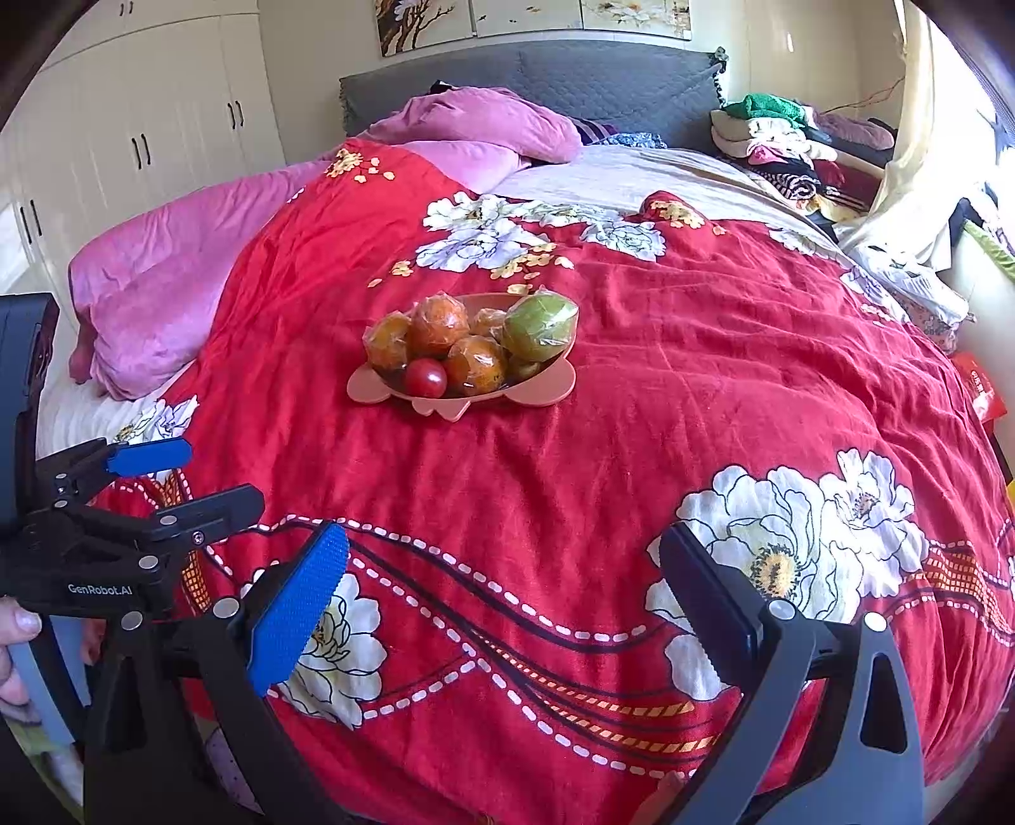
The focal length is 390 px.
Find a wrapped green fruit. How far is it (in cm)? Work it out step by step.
Pixel: (540, 323)
Opposite edges: (509, 311), (571, 341)
Size in pixels = √((571 − 509)² + (341 − 311)²) = 69 px
True size ≈ 4.4 cm
Distance = focal length × true size ÷ size in pixels = 390 × 4.4 ÷ 69 = 24.9 cm
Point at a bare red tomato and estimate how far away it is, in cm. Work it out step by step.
Pixel: (425, 377)
Opposite edges: (423, 397), (428, 357)
Size in pixels = √((428 − 423)² + (397 − 357)²) = 40 px
True size ≈ 2.6 cm
Distance = focal length × true size ÷ size in pixels = 390 × 2.6 ÷ 40 = 25.4 cm
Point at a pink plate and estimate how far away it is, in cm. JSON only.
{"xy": [545, 388], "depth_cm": 23.1}
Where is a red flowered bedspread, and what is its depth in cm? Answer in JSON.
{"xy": [698, 393], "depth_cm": 21.3}
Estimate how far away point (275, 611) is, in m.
0.07
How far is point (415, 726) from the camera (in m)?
0.12
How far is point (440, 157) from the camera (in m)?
0.58
